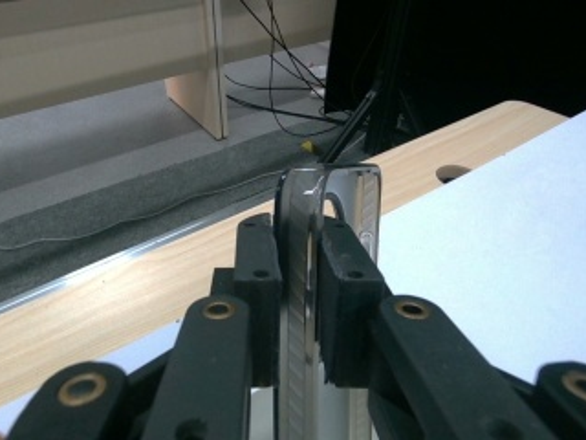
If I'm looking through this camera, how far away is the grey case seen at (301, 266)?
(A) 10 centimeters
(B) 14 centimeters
A
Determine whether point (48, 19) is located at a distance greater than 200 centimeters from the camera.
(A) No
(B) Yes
A
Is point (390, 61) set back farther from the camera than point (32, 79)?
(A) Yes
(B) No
A
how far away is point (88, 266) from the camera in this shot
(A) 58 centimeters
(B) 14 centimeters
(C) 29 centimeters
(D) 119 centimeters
D
